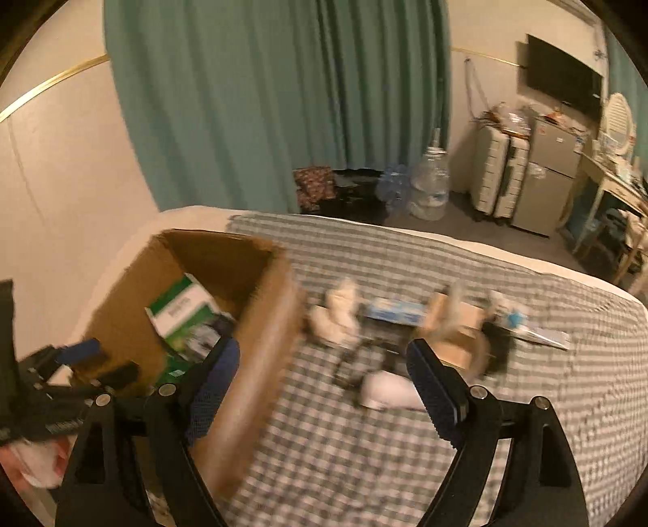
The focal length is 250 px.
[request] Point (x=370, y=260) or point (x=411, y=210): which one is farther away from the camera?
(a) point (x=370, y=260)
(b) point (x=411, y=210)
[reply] b
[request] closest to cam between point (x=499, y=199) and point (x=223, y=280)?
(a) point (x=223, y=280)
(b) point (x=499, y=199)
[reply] a
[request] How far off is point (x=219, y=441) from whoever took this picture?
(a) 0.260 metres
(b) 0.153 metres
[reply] b
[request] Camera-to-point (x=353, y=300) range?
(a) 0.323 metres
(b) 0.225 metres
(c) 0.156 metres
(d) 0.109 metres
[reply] a
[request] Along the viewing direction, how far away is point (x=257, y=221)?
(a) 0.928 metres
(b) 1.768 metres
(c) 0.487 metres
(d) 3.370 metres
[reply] c
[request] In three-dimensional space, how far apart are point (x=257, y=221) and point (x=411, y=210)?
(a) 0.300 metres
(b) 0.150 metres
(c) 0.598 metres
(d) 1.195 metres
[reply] d
